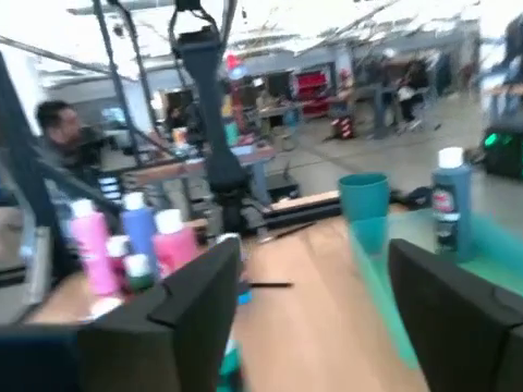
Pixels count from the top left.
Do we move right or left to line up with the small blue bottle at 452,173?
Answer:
Right
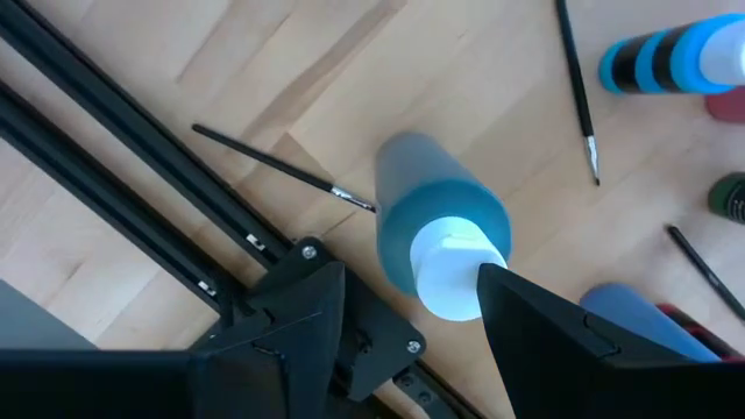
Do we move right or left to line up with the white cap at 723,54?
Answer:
Right
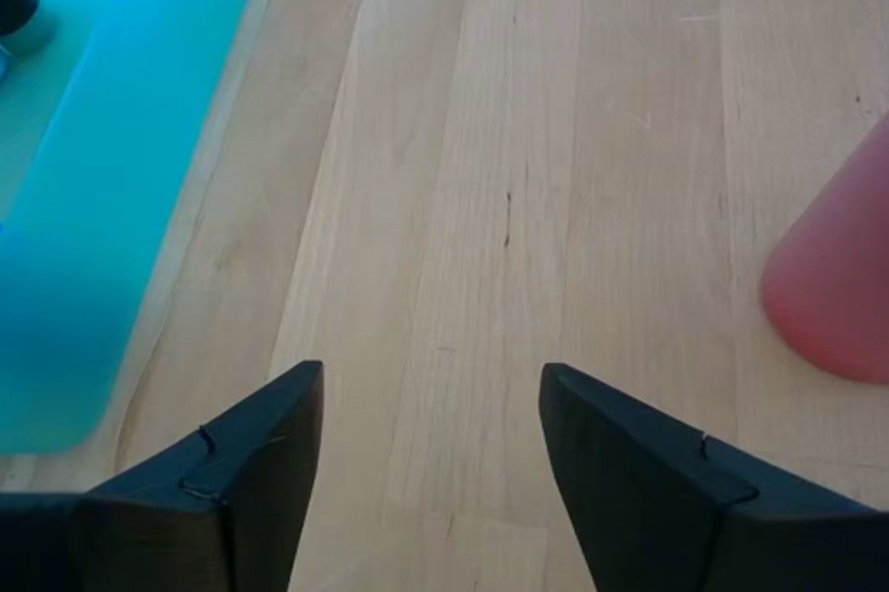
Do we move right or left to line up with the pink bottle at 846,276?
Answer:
Right
